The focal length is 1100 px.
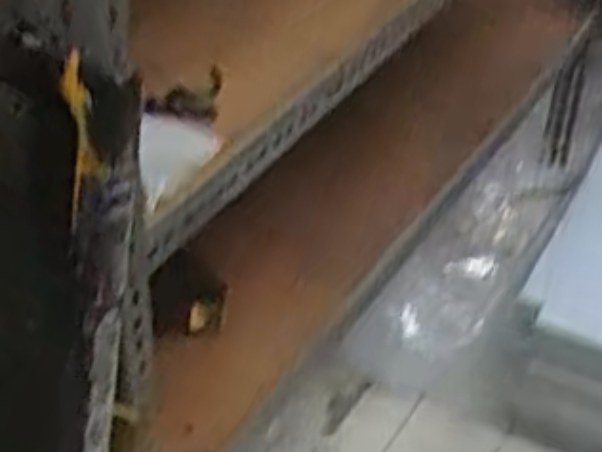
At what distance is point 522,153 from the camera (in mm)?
2025

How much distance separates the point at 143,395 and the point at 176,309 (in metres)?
0.325

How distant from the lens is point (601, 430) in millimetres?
1549

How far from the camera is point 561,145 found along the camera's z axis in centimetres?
197.9

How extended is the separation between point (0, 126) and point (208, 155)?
0.736ft

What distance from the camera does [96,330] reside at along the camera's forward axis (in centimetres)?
77.4

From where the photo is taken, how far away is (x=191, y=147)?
962 mm

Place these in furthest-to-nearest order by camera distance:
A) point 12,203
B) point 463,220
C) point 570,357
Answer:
1. point 463,220
2. point 570,357
3. point 12,203

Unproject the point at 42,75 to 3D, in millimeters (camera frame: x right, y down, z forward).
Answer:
(-169, -98, 729)

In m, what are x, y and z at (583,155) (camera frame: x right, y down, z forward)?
(0.514, -0.128, 1.989)

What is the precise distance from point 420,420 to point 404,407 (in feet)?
0.118

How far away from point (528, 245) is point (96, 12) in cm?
143.4

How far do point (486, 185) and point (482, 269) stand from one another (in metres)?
0.208

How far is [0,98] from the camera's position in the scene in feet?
2.488

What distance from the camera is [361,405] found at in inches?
68.01

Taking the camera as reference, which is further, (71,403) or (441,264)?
(441,264)

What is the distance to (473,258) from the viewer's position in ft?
5.412

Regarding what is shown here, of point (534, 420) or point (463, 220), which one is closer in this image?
point (534, 420)

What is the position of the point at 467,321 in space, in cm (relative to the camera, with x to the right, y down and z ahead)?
(24.7, 14.1, 162.1)

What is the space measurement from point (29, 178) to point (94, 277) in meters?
0.082

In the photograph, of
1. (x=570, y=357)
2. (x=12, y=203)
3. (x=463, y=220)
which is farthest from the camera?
(x=463, y=220)

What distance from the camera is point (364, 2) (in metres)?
1.013

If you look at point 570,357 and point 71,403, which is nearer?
point 71,403
